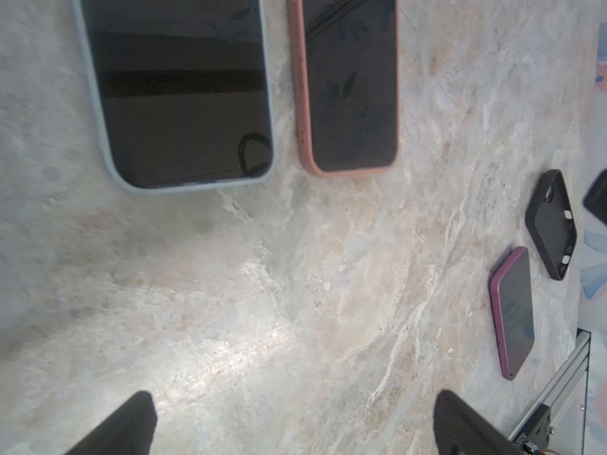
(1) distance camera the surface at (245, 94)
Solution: 13.5 centimetres
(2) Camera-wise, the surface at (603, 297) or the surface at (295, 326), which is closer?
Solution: the surface at (295, 326)
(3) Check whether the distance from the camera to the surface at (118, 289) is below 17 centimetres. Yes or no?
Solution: yes
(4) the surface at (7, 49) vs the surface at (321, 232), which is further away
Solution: the surface at (321, 232)
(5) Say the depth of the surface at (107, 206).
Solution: 11.6 centimetres
